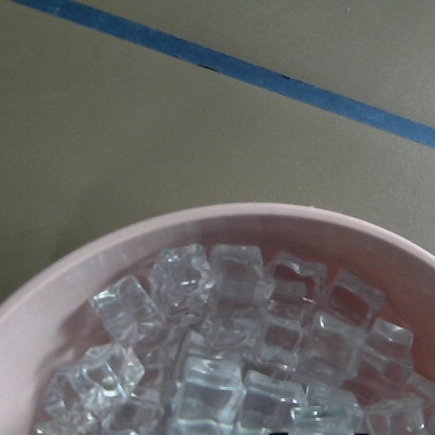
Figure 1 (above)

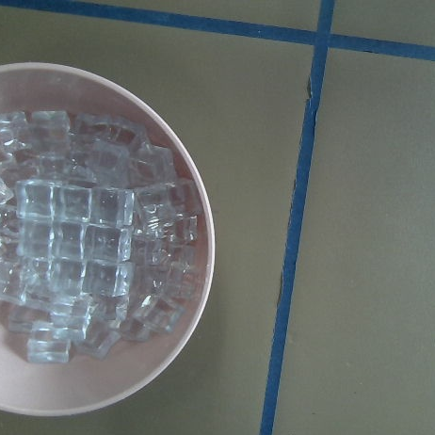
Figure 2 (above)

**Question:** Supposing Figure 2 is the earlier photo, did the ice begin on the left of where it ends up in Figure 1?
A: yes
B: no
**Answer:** A: yes

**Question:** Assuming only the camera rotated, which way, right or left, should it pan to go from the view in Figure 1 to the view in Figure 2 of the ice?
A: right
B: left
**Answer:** A: right

